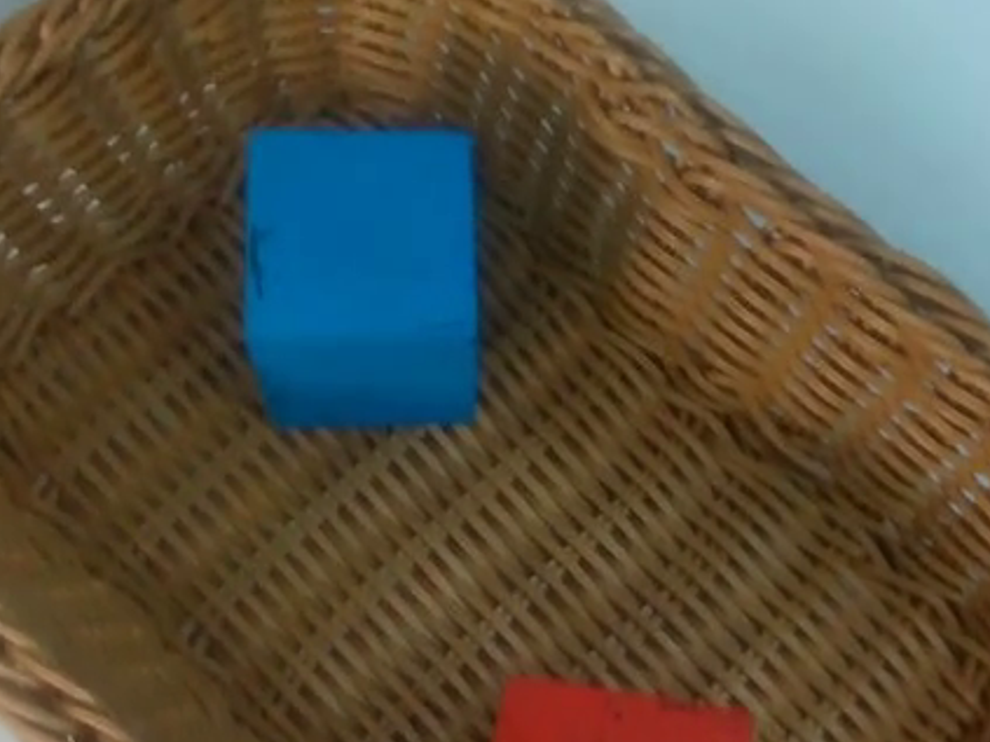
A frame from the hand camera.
**Question:** Any idea how wide the blue cube is in centimetres?
**Answer:** 5 centimetres

**Question:** What's the physical length of the blue cube in centimetres?
**Answer:** 7 centimetres

